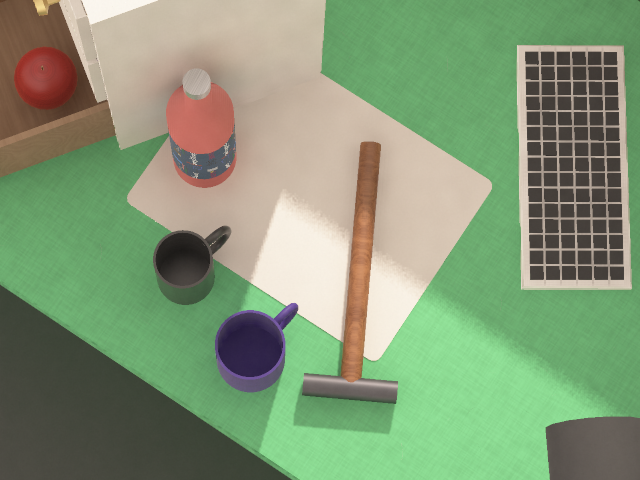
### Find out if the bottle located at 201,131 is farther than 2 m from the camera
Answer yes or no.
yes

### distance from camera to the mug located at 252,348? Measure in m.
2.7

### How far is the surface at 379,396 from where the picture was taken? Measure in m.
2.6

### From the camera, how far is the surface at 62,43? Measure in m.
2.8

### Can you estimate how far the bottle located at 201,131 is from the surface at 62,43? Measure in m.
0.3

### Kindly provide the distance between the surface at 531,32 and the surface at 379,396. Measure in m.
0.5

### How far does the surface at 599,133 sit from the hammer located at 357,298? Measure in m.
0.4

